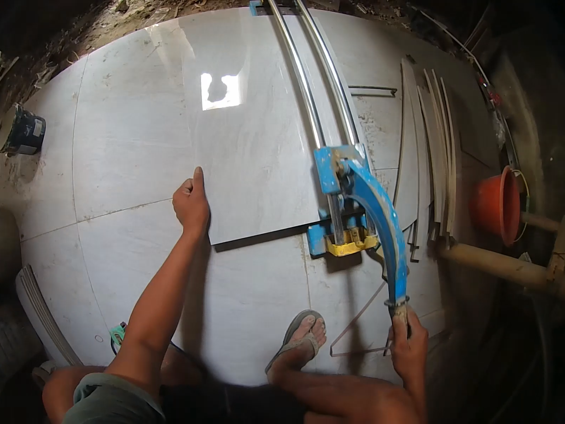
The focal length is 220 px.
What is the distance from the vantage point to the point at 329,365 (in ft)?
1.74

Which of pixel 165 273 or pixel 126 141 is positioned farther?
pixel 126 141

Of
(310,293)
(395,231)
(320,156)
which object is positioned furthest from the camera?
(310,293)

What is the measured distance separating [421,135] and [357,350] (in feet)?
2.25

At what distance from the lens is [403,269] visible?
0.30 metres

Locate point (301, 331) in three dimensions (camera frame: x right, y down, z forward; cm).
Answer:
(5.1, 29.4, 47.8)

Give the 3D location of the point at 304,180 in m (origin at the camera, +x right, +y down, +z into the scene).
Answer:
(0.047, -0.067, 0.463)

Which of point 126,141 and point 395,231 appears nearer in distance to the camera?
point 395,231

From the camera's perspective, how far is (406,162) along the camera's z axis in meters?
0.53

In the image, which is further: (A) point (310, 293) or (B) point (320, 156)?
(A) point (310, 293)

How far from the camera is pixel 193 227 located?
1.272ft

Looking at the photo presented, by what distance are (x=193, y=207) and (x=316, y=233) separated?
0.880ft

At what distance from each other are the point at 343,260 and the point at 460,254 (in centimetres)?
39.8

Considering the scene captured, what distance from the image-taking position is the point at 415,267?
0.58 metres

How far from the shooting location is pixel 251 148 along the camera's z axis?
442 millimetres

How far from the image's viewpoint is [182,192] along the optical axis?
0.40 metres

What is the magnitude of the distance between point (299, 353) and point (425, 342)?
31.6 cm

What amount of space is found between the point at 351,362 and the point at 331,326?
0.592 feet

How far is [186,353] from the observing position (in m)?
0.45

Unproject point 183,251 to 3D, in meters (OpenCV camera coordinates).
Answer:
(-0.178, 0.069, 0.358)

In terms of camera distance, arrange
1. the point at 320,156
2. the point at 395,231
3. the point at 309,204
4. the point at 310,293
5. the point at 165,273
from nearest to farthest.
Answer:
the point at 395,231, the point at 165,273, the point at 320,156, the point at 309,204, the point at 310,293

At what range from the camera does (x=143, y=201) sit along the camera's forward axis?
0.44 m

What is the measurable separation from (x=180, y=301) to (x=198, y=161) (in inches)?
10.98
